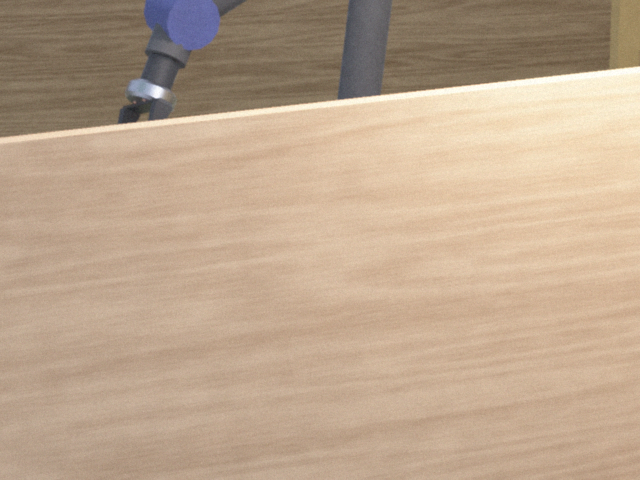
Next: the surface at column 143, row 123 or the surface at column 375, row 93, which is closer to the camera?

The surface at column 143, row 123.

Compute the depth of the surface at column 28, row 241 in camera coordinates.

2.08m.

quick q: the surface at column 140, row 241 under 1m from the cam?

No.

delta depth the surface at column 190, row 44 vs the surface at column 555, row 423?

0.51m.

